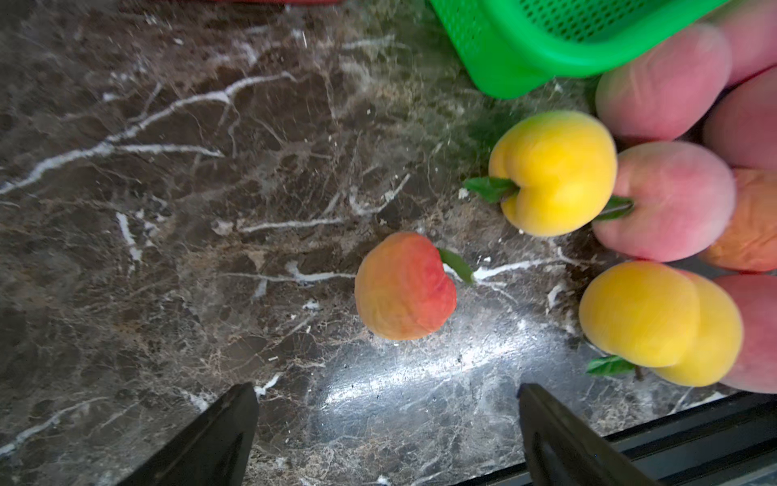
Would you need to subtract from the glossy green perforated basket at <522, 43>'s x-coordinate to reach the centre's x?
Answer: yes
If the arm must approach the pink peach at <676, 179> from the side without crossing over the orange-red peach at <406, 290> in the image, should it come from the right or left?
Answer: right
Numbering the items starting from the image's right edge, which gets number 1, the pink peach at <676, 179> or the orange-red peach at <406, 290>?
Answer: the pink peach
